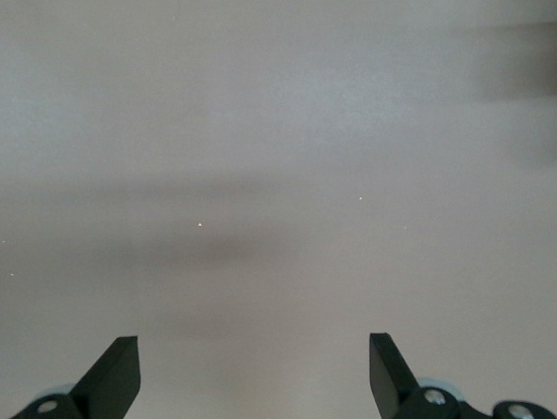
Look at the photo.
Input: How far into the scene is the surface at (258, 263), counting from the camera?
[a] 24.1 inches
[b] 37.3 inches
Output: a
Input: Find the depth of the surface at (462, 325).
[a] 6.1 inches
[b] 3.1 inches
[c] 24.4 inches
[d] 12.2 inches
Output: c
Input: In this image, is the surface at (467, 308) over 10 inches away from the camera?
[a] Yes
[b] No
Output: a
